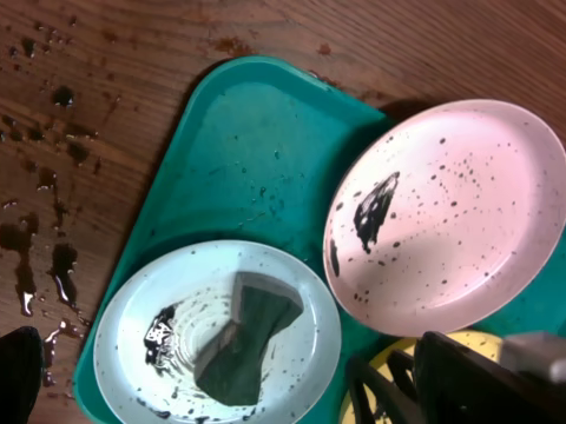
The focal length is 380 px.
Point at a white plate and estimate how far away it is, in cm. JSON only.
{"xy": [452, 224], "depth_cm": 29.8}
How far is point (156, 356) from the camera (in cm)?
30.0
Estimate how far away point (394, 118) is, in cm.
28.1
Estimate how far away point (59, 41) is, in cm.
23.4
